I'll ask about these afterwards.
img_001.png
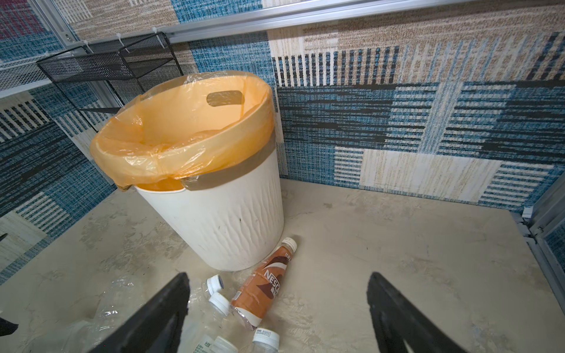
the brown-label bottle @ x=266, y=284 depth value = 338 millimetres
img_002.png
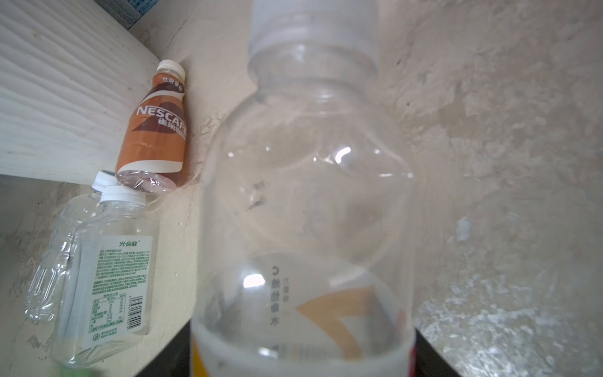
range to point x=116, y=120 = 255 millimetres
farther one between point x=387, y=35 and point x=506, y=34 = Point x=387, y=35
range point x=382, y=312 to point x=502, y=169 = 139 millimetres
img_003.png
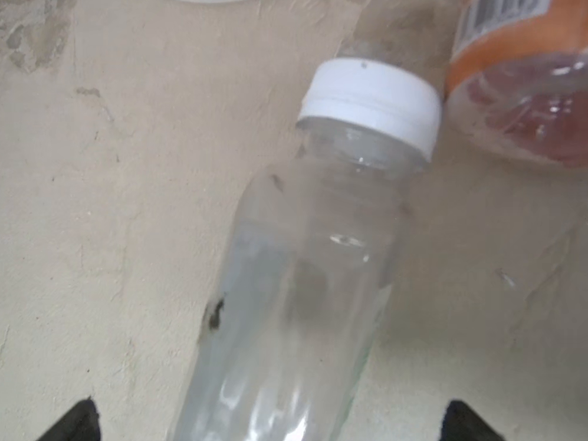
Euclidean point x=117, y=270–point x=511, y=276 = 165 millimetres
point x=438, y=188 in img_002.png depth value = 159 millimetres
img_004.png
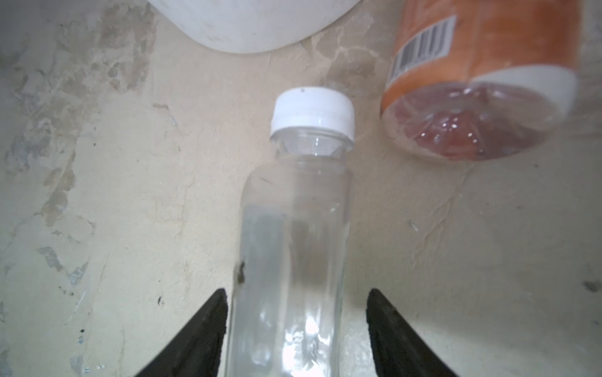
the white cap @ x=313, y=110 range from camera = 86 millimetres
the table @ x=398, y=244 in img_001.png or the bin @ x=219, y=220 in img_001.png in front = The bin
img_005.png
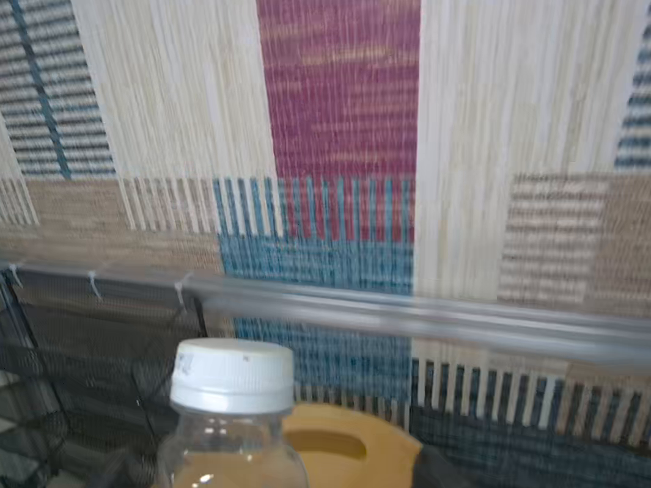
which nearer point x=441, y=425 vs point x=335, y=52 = Point x=335, y=52
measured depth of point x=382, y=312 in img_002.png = 83 millimetres
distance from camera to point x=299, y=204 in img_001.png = 522 millimetres
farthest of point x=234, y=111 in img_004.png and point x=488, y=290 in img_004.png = Point x=234, y=111 in img_004.png
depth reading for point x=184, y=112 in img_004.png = 169 millimetres
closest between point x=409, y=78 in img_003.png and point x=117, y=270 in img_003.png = Point x=409, y=78 in img_003.png
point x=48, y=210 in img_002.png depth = 379 millimetres
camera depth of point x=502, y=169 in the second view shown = 147 millimetres
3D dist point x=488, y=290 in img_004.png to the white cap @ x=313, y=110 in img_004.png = 122 millimetres
